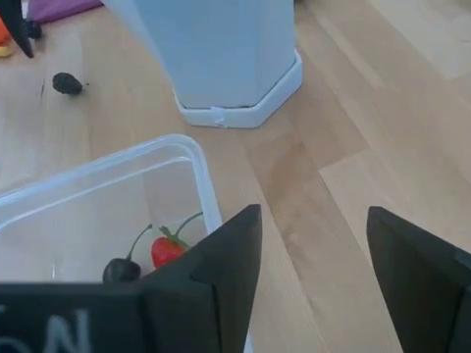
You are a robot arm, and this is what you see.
In the pointing direction, the distance still to close between the jaws and the dark berry seen at (x=66, y=83) is 25.4 centimeters.
For alignment with the dark berry seen at (x=66, y=83), the direction of travel is left.
Measured in the wrist cam image, the dark berry seen at (x=66, y=83)'s vertical distance from the end effector's aim line is 2.8 centimeters up.
